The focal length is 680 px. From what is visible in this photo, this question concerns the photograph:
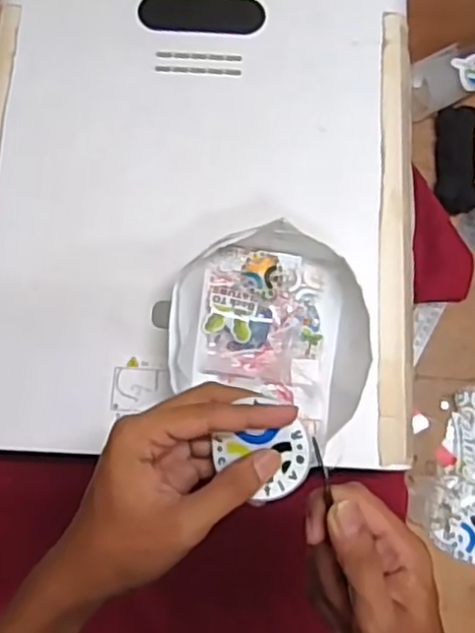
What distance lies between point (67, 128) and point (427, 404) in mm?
471

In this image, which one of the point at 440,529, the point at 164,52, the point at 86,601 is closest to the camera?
the point at 86,601

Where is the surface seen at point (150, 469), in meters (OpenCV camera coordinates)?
(-0.048, 0.083, 0.374)

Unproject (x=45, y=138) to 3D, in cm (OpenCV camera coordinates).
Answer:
(-17.5, -16.3, 61.1)

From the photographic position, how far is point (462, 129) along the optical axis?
31.74 inches

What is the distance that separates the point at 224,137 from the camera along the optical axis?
0.623 m

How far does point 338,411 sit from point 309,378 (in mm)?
36

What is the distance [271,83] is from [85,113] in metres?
0.177

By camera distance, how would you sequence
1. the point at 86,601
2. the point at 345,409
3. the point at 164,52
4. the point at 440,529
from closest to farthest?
the point at 86,601, the point at 345,409, the point at 164,52, the point at 440,529

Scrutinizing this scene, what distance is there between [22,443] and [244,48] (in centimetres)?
41.7

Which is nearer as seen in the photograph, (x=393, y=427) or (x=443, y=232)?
(x=393, y=427)

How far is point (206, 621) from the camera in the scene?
679 millimetres

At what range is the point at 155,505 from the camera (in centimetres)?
36.2

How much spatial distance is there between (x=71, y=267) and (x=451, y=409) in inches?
17.01

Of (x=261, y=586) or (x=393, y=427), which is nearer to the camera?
(x=393, y=427)

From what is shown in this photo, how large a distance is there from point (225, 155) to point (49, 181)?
16.0cm

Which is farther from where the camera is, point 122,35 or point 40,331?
point 122,35

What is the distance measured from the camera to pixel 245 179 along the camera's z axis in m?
0.616

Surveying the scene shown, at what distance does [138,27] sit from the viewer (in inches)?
25.45

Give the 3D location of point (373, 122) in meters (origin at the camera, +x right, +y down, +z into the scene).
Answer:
(0.126, -0.181, 0.629)

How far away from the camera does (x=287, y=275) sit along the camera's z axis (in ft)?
1.935

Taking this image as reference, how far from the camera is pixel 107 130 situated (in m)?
0.618

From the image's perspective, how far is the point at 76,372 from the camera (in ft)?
1.889
